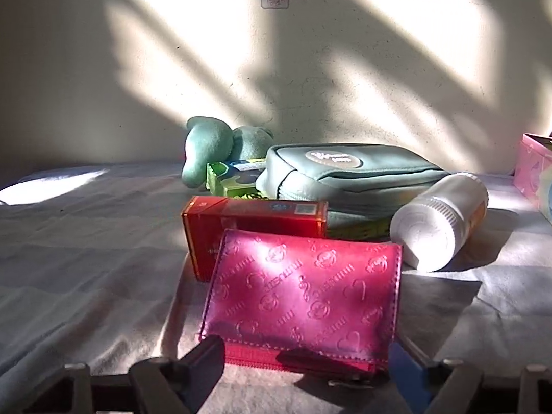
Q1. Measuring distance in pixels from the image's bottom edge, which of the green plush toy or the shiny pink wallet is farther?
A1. the green plush toy

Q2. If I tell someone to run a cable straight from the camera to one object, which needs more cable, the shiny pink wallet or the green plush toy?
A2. the green plush toy

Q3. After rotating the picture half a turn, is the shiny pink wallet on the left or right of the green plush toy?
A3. left

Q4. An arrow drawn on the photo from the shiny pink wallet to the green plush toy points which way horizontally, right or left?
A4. left

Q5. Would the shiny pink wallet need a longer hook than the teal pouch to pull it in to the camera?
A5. no

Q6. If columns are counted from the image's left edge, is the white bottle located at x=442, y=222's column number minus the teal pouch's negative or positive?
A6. positive

